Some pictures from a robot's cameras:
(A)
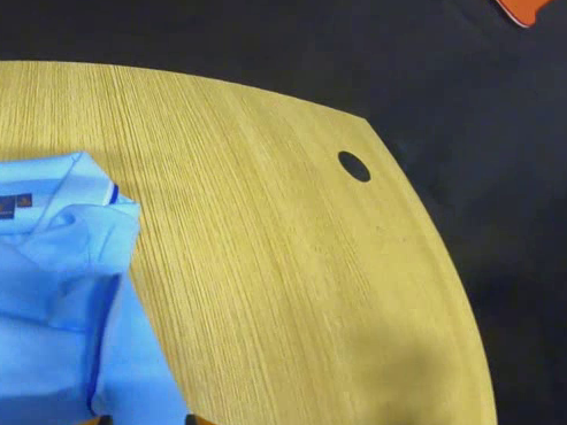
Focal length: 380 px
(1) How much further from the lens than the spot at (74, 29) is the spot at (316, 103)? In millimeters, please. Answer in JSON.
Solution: {"answer_mm": 276}
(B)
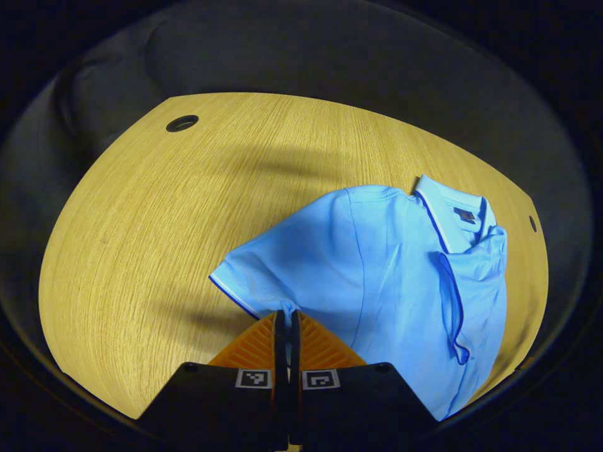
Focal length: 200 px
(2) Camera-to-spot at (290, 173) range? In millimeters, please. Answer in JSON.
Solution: {"answer_mm": 219}
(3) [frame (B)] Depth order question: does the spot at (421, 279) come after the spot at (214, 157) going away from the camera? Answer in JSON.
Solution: {"answer": false}
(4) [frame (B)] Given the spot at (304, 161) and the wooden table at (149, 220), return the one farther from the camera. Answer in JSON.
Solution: {"answer": "spot at (304, 161)"}
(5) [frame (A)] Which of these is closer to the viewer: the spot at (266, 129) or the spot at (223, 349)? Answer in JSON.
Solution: {"answer": "spot at (223, 349)"}
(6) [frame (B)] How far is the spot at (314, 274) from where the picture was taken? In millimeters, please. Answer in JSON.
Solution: {"answer_mm": 159}
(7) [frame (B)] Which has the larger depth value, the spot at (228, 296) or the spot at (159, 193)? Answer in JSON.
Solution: {"answer": "spot at (159, 193)"}
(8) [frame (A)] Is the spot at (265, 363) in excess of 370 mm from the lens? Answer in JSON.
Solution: {"answer": false}
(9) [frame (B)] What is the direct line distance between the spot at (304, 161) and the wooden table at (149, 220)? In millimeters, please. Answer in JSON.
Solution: {"answer_mm": 195}
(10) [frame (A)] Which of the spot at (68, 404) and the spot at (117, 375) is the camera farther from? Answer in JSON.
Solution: {"answer": "spot at (117, 375)"}
